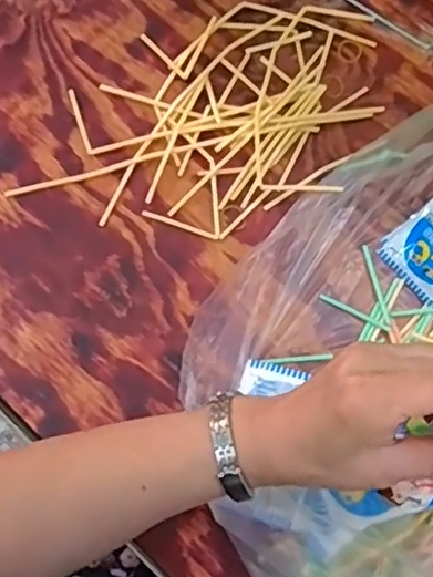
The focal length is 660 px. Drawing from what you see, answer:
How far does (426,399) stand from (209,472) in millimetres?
118

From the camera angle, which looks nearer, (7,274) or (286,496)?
(286,496)

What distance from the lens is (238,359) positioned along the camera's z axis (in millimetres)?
496

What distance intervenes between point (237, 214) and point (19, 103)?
21.4cm

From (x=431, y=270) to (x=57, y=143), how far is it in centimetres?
32.5

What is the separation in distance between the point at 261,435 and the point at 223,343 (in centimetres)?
17.4

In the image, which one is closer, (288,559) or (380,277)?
(288,559)

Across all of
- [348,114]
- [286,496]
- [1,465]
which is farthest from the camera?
[348,114]

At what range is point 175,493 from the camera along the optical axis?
34.7 cm

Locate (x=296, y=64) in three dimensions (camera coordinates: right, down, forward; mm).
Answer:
(71, -197, 570)

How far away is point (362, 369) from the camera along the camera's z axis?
0.307 metres

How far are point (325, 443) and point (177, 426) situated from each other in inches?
3.35

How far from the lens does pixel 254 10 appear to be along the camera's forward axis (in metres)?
0.579

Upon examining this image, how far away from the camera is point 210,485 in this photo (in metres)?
0.342

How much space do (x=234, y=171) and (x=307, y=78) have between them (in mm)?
104

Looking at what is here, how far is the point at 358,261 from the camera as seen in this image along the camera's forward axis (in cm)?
52.3

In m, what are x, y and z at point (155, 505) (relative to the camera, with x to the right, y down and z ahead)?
(-0.031, 0.114, 0.350)

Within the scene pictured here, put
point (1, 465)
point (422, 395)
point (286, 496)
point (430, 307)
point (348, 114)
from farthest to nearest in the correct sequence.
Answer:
point (348, 114)
point (430, 307)
point (286, 496)
point (1, 465)
point (422, 395)

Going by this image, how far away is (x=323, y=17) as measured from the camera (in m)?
0.582

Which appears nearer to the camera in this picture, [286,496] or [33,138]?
[286,496]

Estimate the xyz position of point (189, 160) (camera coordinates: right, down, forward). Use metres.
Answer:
(-0.021, -0.107, 0.546)

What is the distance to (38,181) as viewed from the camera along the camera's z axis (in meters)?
0.557

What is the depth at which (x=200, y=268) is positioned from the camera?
1.743 feet
